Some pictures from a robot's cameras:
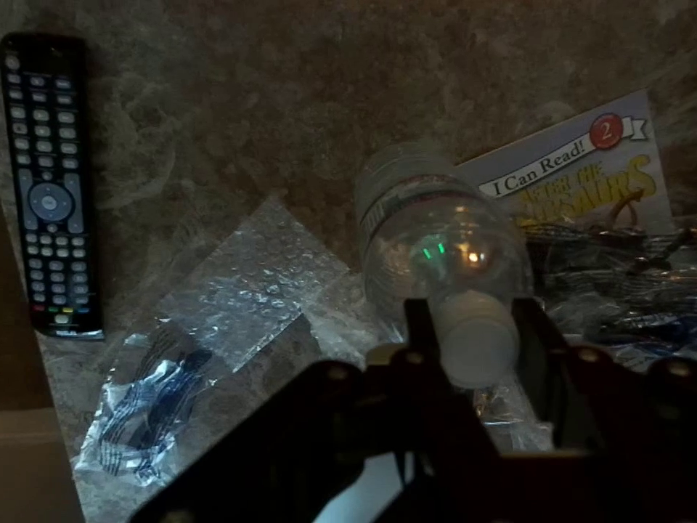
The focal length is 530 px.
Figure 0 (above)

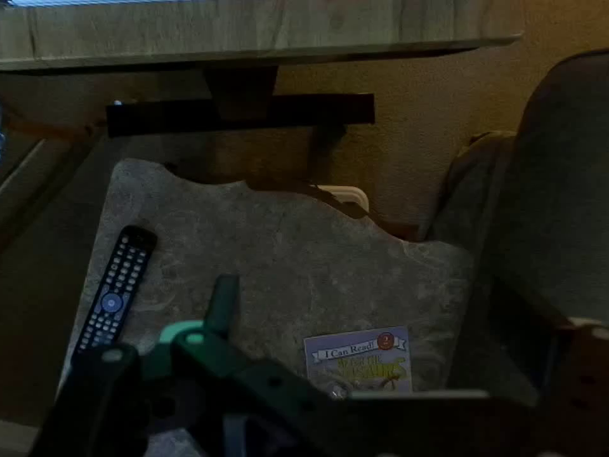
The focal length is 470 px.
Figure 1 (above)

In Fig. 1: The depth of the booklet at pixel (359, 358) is 68.0 cm.
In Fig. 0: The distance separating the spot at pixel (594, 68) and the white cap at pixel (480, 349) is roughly 30.2 cm.
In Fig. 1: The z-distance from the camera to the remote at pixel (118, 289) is 62.0 cm.
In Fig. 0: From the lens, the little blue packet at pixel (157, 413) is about 41.7 cm away.
